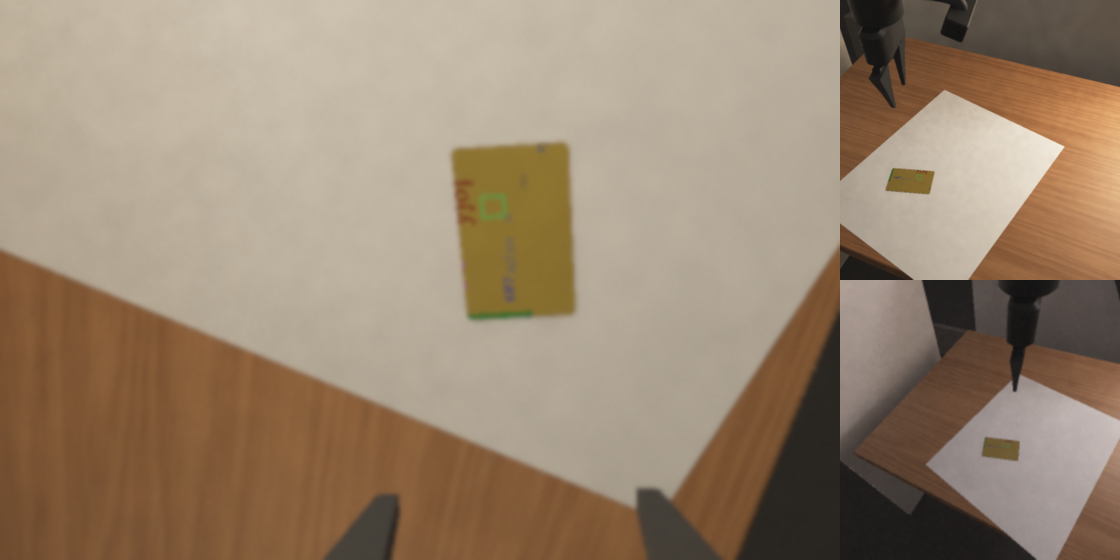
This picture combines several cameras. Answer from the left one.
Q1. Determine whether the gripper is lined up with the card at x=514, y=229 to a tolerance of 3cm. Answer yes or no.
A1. Yes.

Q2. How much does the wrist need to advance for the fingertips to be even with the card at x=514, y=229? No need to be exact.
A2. Still 0.23m.

